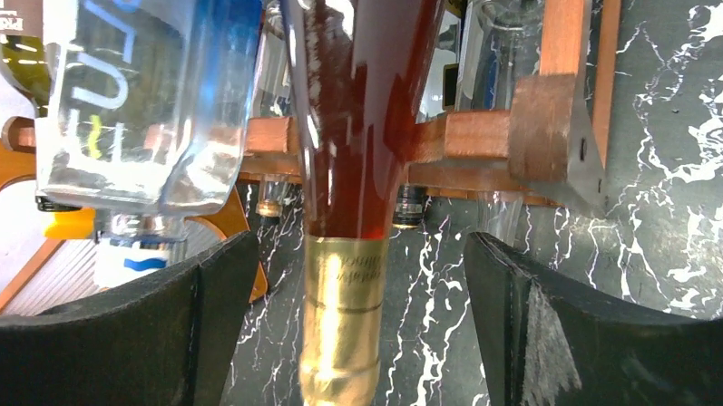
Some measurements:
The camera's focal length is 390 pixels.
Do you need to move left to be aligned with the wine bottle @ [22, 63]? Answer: yes
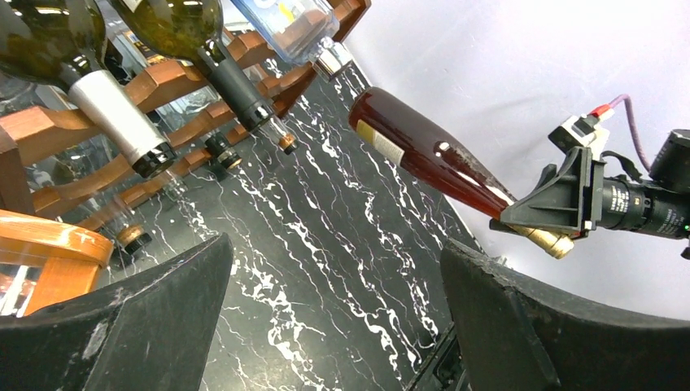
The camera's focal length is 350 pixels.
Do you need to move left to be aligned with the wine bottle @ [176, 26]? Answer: yes
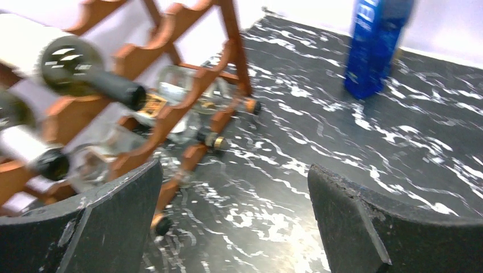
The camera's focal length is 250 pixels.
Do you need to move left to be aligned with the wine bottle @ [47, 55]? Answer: yes
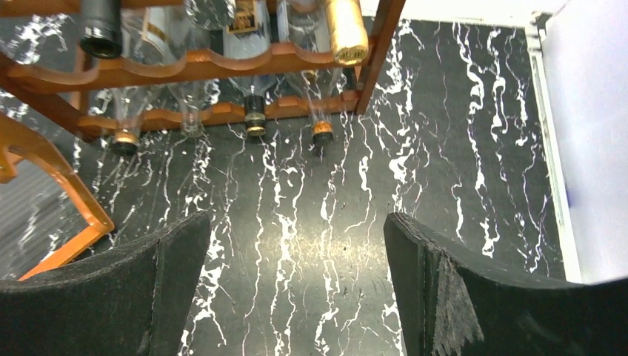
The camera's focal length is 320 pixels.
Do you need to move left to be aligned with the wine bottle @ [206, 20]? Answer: yes
